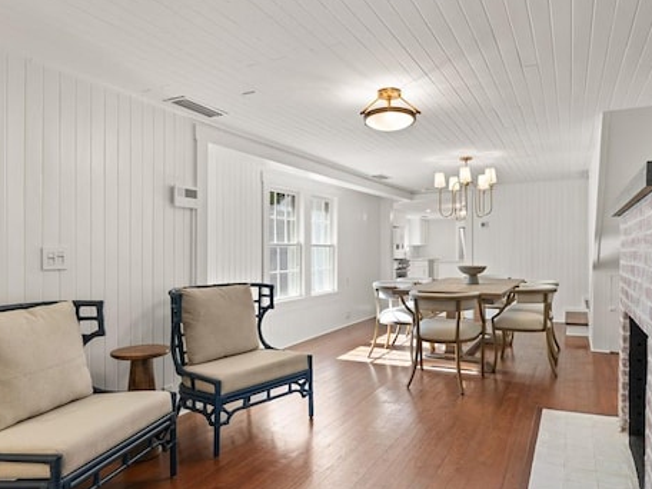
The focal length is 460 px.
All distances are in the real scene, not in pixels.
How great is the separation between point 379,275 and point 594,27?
21.9 ft

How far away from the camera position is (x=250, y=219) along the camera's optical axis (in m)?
5.57

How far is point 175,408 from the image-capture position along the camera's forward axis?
2.69 m

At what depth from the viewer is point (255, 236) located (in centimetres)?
563

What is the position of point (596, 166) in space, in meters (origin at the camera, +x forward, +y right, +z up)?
(4.12, 2.58, 0.74)

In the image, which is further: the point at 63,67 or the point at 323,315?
the point at 323,315

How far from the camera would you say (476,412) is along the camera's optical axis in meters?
3.31

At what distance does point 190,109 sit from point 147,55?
3.18 feet

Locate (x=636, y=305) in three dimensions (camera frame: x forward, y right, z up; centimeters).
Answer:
(198, 146, -28)

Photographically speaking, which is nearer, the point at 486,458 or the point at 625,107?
the point at 486,458

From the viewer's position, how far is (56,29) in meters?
2.47

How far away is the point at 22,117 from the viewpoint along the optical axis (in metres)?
2.79

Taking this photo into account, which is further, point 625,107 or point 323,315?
point 323,315

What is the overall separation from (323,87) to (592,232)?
3.45 m

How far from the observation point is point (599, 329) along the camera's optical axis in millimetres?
5051

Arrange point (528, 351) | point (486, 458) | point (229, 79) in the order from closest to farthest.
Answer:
point (486, 458) → point (229, 79) → point (528, 351)

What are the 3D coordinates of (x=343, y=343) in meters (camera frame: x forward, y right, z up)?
(6.06, 0.26, -1.33)

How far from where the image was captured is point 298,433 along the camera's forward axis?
3.10 meters

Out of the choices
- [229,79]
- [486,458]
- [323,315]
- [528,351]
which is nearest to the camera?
[486,458]

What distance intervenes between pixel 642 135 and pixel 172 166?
386cm

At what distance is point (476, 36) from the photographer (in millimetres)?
2345

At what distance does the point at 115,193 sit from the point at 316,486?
2.29 m

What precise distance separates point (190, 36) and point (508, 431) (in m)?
3.05
